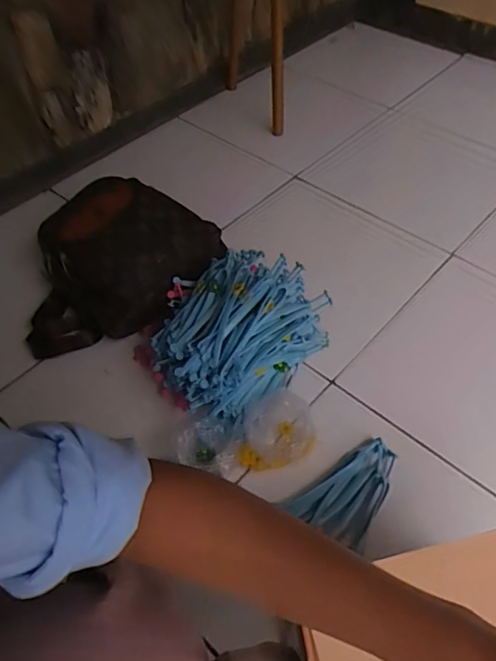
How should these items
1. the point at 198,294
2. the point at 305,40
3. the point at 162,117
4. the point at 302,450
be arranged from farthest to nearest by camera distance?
the point at 305,40 > the point at 162,117 > the point at 198,294 > the point at 302,450

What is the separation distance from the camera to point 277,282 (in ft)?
2.49

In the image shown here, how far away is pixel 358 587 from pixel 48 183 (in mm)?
1083

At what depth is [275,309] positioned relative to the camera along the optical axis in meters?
0.77

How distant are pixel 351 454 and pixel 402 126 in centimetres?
88.8

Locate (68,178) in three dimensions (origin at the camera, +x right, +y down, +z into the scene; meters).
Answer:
(-0.386, -0.328, 1.136)

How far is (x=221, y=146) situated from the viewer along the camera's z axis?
47.86 inches

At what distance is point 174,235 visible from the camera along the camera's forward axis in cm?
83.3

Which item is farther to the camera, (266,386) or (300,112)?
(300,112)

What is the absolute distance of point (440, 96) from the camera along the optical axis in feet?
4.50

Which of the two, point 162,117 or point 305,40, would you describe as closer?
point 162,117

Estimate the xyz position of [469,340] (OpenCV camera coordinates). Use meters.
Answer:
(0.387, 0.018, 0.920)

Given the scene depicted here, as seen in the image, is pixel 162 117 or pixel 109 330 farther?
pixel 162 117

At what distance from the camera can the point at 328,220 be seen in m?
1.07

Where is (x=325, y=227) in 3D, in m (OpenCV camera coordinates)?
(0.155, -0.206, 1.056)

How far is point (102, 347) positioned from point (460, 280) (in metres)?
0.65

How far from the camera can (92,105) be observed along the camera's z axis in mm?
1113

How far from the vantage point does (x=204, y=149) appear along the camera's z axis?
1.19 metres

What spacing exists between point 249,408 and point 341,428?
0.15 meters

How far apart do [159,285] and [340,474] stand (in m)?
0.40

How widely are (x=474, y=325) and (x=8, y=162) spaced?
0.94m

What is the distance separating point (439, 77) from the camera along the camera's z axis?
4.576 ft

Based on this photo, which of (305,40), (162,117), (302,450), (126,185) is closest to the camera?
(302,450)
